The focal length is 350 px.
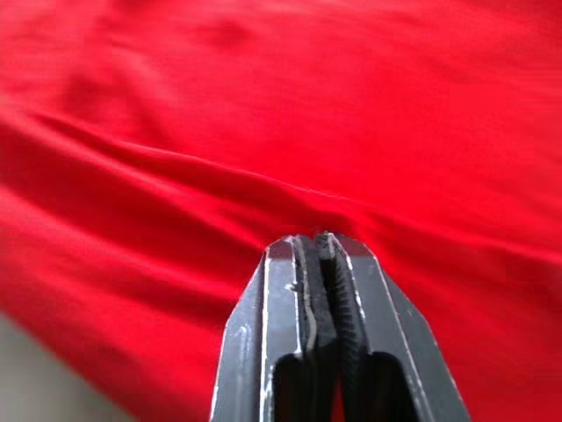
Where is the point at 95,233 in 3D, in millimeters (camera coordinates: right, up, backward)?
(-68, -9, -125)

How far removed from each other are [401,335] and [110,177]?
11.3 cm

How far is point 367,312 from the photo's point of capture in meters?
0.064

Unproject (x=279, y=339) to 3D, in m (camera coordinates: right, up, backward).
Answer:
(0.000, -0.023, -0.059)

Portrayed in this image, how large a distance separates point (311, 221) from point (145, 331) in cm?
6.1

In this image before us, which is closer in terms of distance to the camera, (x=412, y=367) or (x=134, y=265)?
(x=412, y=367)

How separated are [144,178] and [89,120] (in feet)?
0.152

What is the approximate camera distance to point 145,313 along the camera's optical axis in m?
0.107

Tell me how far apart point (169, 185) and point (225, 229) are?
0.029 meters

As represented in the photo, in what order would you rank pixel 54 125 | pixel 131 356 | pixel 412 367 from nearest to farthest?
pixel 412 367, pixel 131 356, pixel 54 125

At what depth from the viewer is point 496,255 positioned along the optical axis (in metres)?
0.102

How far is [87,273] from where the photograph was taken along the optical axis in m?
0.115

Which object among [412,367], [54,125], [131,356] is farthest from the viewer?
[54,125]

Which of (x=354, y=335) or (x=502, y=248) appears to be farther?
(x=502, y=248)

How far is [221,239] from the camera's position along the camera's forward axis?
4.44 inches

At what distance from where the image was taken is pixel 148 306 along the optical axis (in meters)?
0.108

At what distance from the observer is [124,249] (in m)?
0.120

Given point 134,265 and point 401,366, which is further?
point 134,265

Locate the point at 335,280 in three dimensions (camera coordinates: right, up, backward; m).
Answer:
(0.012, -0.016, -0.076)

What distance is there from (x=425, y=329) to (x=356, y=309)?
0.043 feet

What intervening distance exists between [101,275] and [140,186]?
0.109ft

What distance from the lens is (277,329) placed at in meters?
0.061

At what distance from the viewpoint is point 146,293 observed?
11.0cm
